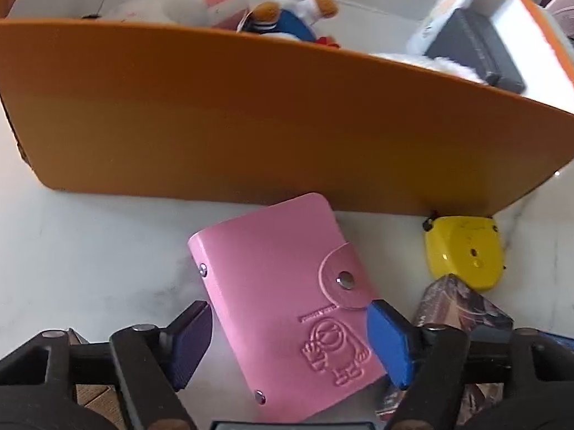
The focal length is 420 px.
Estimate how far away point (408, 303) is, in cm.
23.0
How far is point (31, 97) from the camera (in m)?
0.133
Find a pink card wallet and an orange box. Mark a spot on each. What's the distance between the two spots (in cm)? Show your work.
Pink card wallet: at (289, 289), depth ≈ 19.3 cm
Orange box: at (129, 109), depth ≈ 14.8 cm
Offset in the image plane ≈ 9.8 cm
Depth offset = 19.3 − 14.8 = 4.5 cm
Straight-line distance = √(offset in the image plane² + depth offset²) = √(9.8² + 4.5²) = 10.8 cm
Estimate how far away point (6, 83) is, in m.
0.124
